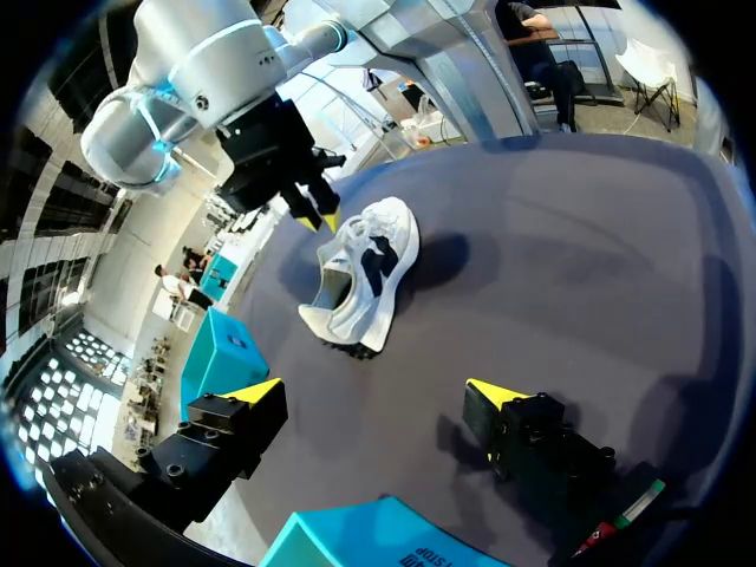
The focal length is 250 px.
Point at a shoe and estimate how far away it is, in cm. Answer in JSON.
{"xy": [373, 248], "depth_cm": 36.3}
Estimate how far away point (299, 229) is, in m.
0.860
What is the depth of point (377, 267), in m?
0.357
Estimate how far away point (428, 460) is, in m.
0.230
